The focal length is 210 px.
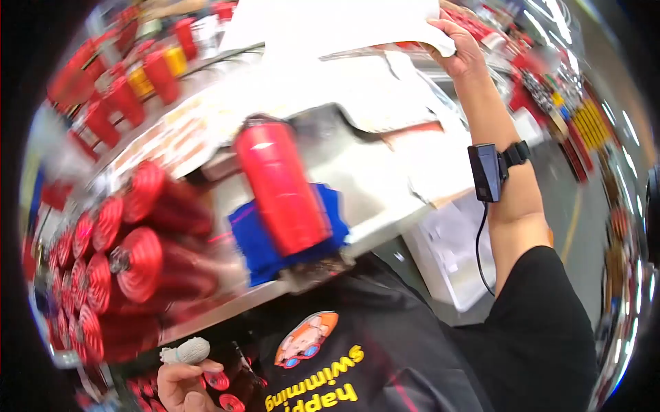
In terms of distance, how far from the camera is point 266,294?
0.29 metres

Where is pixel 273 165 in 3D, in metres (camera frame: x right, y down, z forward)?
(-0.083, -0.063, 0.249)

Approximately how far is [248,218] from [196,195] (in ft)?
0.41

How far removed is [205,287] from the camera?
26.5 cm

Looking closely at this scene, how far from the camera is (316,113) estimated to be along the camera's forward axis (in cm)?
38.5

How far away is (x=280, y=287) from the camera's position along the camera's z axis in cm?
28.8

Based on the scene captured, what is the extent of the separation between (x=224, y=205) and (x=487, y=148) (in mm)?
401

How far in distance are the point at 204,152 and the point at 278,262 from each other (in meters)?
0.23

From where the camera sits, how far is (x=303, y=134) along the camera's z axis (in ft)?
1.28

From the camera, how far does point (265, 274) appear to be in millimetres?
299

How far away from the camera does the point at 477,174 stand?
0.21 metres

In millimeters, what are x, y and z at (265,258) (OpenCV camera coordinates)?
(-115, 64, 307)

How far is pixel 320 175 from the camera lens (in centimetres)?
63.7

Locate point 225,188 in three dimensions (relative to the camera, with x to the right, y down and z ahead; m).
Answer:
(-0.207, -0.051, 0.339)

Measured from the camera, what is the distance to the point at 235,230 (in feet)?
1.06
